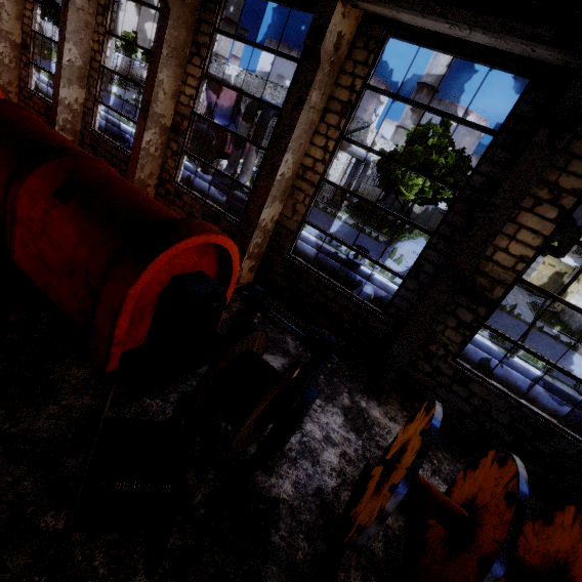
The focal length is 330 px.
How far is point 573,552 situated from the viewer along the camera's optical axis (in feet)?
11.4

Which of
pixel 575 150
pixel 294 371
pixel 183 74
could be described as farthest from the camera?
pixel 183 74

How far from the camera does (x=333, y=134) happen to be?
288 inches

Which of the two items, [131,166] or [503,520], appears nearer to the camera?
[503,520]

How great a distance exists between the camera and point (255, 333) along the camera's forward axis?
448 centimetres

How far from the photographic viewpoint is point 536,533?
4093 millimetres

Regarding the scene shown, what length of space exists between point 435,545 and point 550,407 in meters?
7.25

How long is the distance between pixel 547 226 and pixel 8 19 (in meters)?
18.6

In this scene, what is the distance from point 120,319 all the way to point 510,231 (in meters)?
6.71

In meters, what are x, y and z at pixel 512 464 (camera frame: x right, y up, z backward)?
(2.34, -1.83, -3.53)

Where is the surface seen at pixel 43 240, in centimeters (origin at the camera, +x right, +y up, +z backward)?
(-406, 83, -530)

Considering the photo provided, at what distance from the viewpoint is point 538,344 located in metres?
18.6

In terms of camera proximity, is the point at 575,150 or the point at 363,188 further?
the point at 363,188

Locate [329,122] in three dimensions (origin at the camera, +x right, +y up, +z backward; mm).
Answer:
(851, 3772, -7299)

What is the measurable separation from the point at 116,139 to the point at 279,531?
17.5 metres

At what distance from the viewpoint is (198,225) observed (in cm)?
490

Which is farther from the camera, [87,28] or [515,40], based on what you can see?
[87,28]

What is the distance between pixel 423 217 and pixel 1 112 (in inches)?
1808

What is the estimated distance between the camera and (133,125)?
80.0 ft

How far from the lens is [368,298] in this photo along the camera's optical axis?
10.3 meters

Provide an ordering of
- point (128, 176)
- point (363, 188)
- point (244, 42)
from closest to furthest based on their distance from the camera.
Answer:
point (244, 42), point (128, 176), point (363, 188)

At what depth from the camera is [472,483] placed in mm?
4132

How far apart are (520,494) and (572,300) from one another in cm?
3361
